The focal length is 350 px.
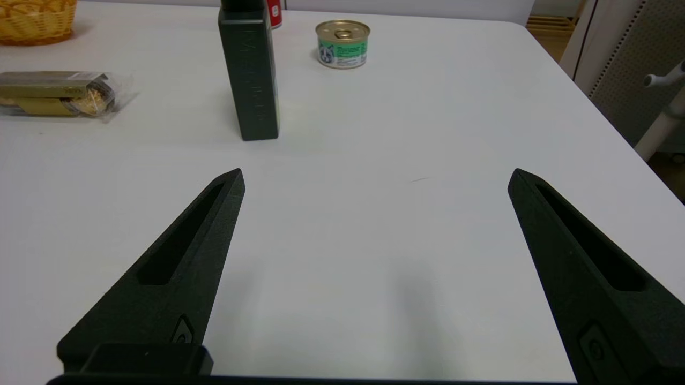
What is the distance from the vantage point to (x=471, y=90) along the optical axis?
393mm

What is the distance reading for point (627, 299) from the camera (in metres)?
0.07

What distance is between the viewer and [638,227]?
0.25 m

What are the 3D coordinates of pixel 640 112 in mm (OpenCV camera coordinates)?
(872, -234, 1004)

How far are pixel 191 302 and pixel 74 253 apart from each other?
0.664 feet

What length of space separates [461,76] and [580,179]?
19.3 cm

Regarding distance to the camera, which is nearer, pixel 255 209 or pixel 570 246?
pixel 570 246

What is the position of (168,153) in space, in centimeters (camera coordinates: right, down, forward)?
(-15.4, -3.4, 30.5)

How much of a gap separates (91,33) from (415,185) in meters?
0.53

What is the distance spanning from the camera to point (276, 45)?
0.48 m

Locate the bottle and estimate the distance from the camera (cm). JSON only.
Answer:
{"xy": [248, 75], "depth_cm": 27.6}

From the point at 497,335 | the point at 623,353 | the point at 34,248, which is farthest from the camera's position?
the point at 34,248

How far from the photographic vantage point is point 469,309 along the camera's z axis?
20.1cm

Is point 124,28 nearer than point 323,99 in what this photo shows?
No

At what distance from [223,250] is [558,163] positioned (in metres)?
0.30

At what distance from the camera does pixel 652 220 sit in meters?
0.25

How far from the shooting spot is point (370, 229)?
0.801 ft

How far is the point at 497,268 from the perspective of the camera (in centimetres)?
22.1
